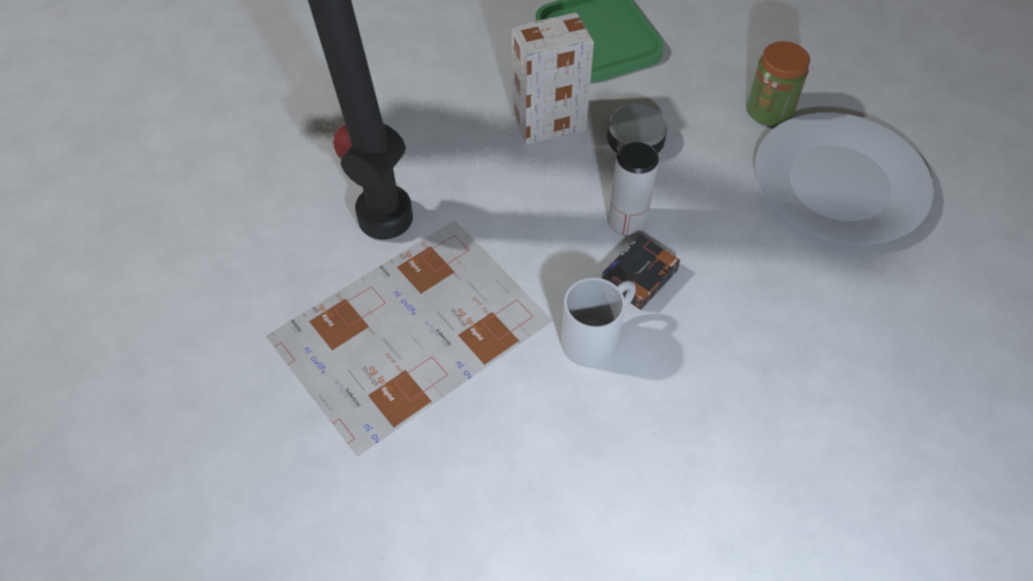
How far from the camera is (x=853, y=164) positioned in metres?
1.290

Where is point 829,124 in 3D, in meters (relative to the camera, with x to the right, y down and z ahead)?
(0.459, -0.243, 1.319)

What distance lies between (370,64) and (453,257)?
1.321 feet

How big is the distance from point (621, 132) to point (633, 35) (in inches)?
9.88

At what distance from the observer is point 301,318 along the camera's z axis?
1.148m

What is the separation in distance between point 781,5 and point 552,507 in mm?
953

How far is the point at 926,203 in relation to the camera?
1.231 metres

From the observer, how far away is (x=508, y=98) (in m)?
1.371

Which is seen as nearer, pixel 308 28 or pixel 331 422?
pixel 331 422

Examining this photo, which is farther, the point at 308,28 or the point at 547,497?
the point at 308,28

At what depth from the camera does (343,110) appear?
1050 millimetres

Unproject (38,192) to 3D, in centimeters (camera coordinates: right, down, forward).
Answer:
(-67.3, -13.8, 126.6)

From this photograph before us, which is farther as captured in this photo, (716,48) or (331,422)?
(716,48)

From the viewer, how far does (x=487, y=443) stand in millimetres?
1052

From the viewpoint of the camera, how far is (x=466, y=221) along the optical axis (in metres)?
1.237

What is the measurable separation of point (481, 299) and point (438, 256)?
91mm

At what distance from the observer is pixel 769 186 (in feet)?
4.103
